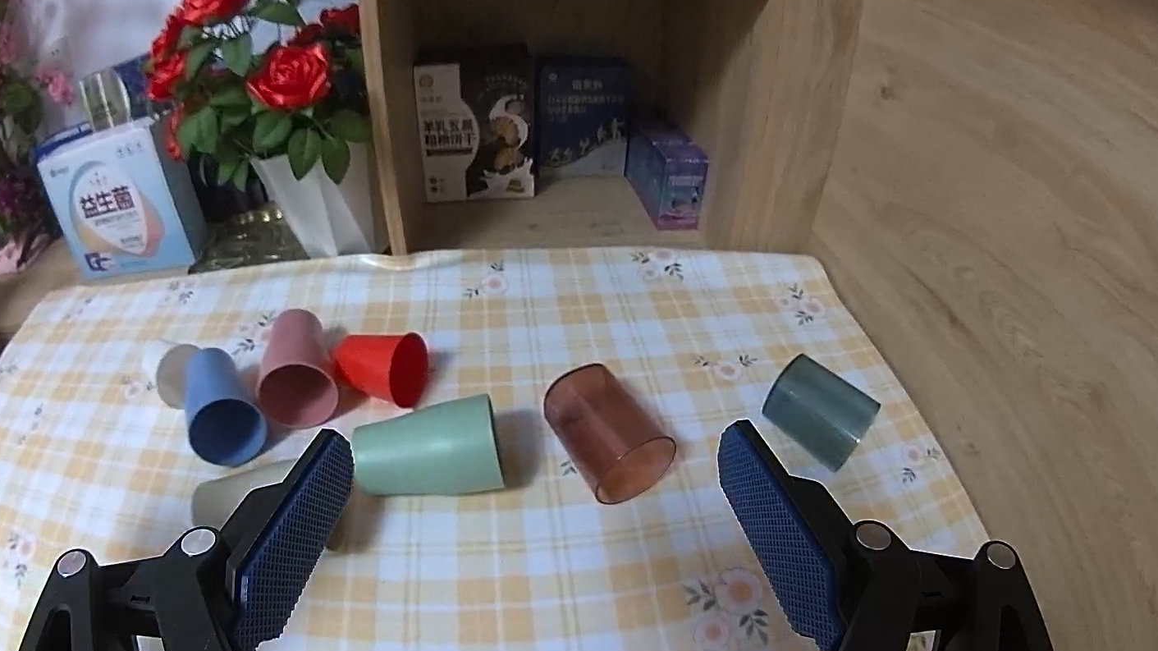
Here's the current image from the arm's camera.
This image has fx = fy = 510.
**If someone blew on the grey-green cup at pixel (810, 403) from the side facing away from the middle of the photo, which way would it drift in the image, right or left?**
left

**If a divider is placed between the grey-green cup at pixel (810, 403) and the brown cup at pixel (610, 437), on which side of it in the image does the brown cup at pixel (610, 437) end up, left or right?**
left

